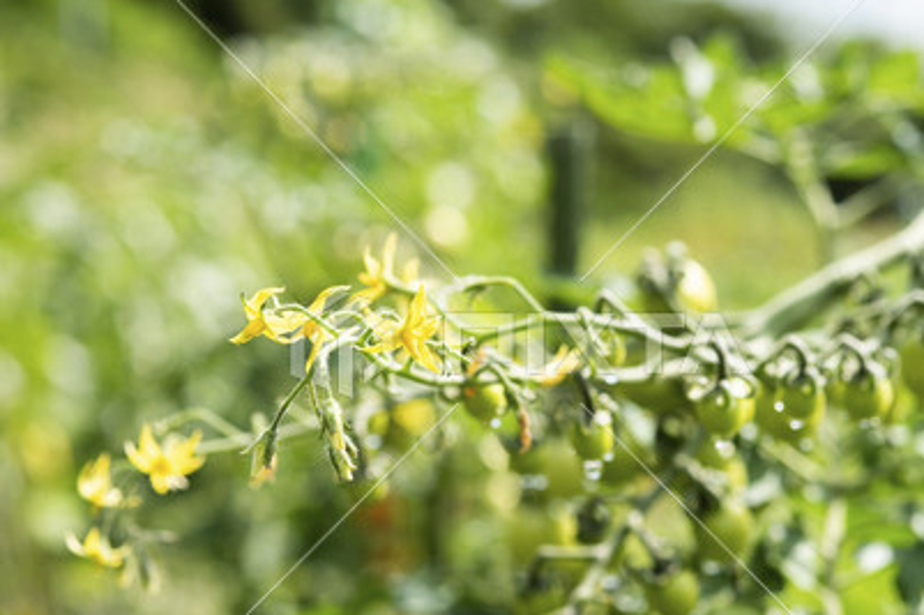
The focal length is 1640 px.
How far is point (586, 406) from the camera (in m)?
0.41
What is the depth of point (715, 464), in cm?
43.5
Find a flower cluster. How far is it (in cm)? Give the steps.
Position in the image: (125, 496)
Edge pixels: (72, 551), (197, 431)
Size in pixels = √((197 - 72)² + (551 - 431)²) = 173 px
True size ≈ 4.6 cm
Distance = focal length · true size / size in pixels = 1640 · 4.6 / 173 = 43.6 cm
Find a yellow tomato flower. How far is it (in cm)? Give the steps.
Position in the image: (411, 332)
Edge pixels: (376, 353), (427, 302)
Size in pixels = √((427 - 376)² + (353 - 302)²) = 72 px
True size ≈ 1.6 cm
Distance = focal length · true size / size in pixels = 1640 · 1.6 / 72 = 36.4 cm
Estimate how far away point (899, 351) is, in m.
0.45
